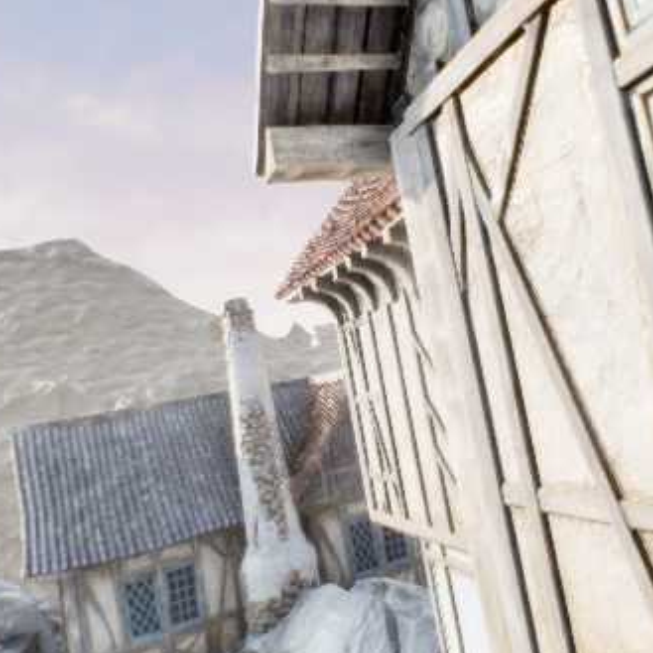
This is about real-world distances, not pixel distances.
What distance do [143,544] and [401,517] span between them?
874 centimetres

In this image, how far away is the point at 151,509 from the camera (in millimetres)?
14550

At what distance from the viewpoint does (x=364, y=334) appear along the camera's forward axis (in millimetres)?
7338

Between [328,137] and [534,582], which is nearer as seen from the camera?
[534,582]

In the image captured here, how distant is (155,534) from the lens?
14127 millimetres

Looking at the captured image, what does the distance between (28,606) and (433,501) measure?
12680 millimetres

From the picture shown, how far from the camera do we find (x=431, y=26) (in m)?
3.41

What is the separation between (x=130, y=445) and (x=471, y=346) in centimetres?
1415

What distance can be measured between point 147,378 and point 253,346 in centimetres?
6570

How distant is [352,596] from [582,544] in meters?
11.2

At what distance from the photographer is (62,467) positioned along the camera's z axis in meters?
15.0

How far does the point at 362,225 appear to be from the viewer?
5.78 m

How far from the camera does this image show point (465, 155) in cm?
284

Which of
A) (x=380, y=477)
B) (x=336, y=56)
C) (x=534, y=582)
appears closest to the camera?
(x=534, y=582)

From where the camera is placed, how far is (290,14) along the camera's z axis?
3366mm

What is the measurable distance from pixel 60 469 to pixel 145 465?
187 centimetres

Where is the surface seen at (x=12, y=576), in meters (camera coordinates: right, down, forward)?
(-18.52, 14.83, 38.84)

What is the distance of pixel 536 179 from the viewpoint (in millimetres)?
2465

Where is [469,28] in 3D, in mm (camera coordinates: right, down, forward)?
(699, -1445, 3029)

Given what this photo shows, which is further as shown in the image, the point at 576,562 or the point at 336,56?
the point at 336,56

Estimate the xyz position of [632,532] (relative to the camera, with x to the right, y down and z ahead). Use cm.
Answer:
(108, 73, 221)

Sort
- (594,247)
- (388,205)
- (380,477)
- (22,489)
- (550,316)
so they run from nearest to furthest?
(594,247) → (550,316) → (388,205) → (380,477) → (22,489)
